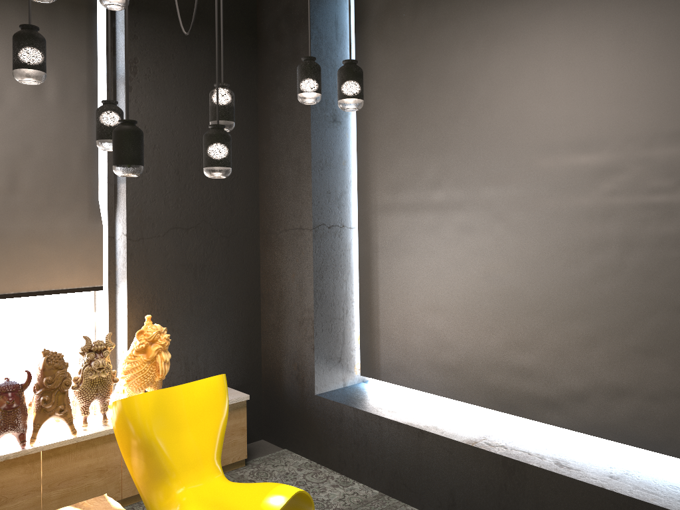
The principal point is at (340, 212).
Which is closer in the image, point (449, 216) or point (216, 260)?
point (449, 216)

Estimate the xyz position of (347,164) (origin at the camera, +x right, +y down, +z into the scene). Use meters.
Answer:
(0.06, -0.37, 4.56)

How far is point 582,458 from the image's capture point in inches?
121

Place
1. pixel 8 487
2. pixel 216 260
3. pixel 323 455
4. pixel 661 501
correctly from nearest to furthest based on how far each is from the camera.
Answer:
pixel 661 501 → pixel 8 487 → pixel 323 455 → pixel 216 260

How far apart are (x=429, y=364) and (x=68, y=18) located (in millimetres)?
3457

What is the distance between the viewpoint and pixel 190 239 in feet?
14.4

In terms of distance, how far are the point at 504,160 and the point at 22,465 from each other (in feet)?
10.7

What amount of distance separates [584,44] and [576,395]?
6.37 feet

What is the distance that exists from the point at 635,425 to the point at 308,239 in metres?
2.37

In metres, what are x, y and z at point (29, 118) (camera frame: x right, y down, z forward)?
(-2.05, -0.62, 3.89)

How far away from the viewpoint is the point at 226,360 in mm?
4576

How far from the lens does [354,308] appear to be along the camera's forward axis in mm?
4575

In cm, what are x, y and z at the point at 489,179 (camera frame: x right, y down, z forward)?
(94, -21, 368)

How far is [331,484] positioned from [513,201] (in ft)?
7.26

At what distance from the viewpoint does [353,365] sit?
179 inches

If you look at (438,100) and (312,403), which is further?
(312,403)

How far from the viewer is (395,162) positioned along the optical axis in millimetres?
4278

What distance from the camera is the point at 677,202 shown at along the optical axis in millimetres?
2881

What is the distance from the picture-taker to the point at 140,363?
3.64m

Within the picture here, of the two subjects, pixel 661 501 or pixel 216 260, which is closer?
pixel 661 501

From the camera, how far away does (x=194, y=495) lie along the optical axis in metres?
2.96

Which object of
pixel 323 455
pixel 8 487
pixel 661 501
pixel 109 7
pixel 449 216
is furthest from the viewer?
pixel 109 7

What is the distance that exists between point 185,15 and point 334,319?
2549mm
